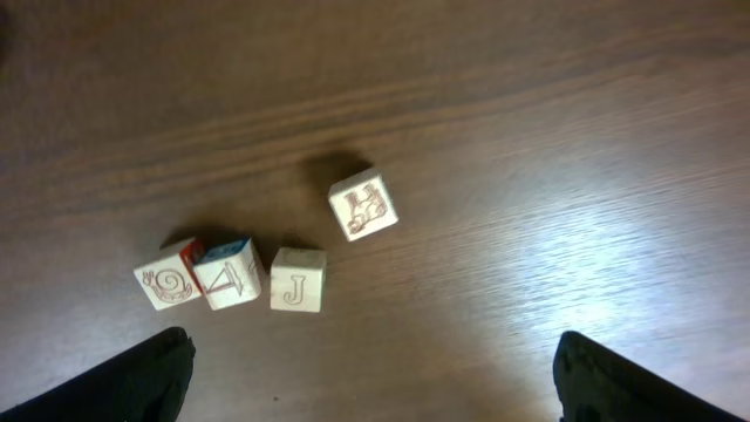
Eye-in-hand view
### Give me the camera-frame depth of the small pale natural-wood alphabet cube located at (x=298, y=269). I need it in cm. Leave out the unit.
22

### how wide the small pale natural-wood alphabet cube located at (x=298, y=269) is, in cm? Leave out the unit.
3

